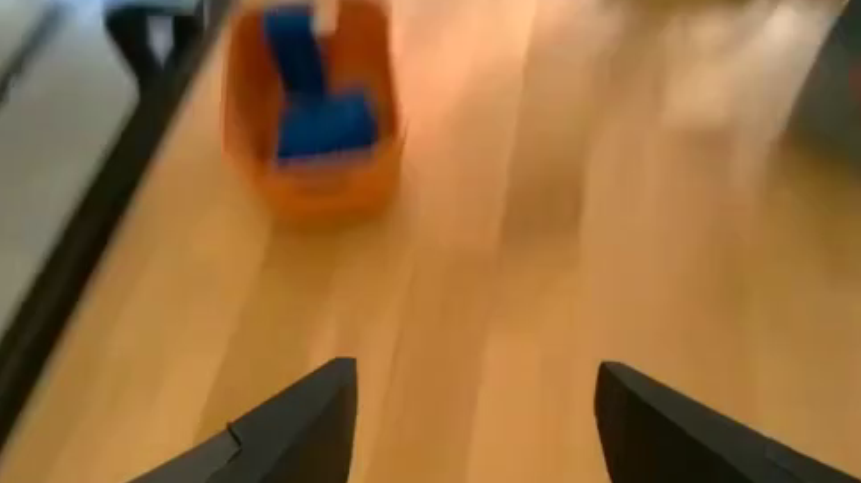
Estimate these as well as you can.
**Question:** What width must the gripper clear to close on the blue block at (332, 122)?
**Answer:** Looks like 0.061 metres.

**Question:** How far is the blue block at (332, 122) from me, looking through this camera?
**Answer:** 0.376 metres from the camera.

